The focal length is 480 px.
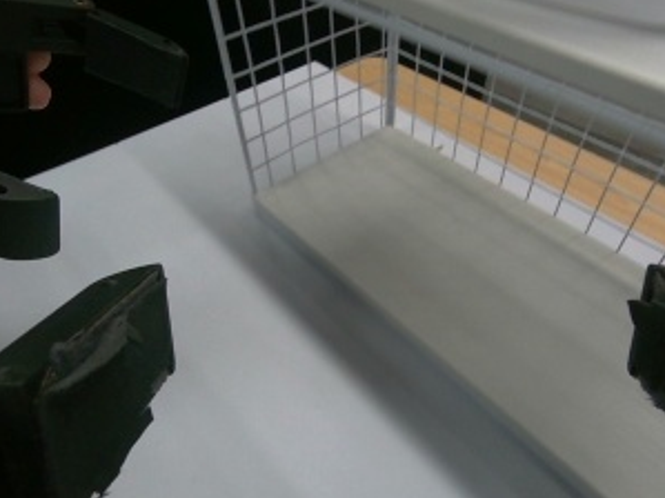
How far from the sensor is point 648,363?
8.1cm

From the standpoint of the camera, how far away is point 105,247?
1.268 feet

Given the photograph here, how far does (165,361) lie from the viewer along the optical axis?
0.085 meters

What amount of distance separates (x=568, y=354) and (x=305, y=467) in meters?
0.162

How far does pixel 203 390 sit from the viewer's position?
295 millimetres

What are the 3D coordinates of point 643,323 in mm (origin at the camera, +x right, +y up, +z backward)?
(55, -13, -82)

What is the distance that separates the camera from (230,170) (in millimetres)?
446

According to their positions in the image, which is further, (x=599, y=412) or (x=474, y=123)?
(x=474, y=123)

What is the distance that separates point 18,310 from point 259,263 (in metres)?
0.170

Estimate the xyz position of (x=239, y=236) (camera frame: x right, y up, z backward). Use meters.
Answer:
(-0.073, 0.010, -0.385)

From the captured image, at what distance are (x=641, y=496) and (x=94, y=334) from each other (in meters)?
0.257

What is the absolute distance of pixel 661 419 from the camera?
243 mm

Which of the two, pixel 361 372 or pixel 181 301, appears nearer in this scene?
pixel 361 372

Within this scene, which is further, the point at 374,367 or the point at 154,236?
the point at 154,236

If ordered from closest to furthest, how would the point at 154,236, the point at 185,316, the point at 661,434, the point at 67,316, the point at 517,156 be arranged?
the point at 67,316
the point at 661,434
the point at 185,316
the point at 154,236
the point at 517,156

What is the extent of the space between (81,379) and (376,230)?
301 mm

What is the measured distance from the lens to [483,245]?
1.108ft

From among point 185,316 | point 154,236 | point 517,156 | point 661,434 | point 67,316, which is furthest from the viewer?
point 517,156

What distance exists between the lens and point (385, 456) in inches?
10.13

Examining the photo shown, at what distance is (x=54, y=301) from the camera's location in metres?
0.352

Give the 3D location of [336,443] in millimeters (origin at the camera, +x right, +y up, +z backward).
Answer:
(3, -107, -265)

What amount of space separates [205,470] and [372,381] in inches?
4.10

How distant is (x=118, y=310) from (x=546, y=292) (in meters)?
0.288
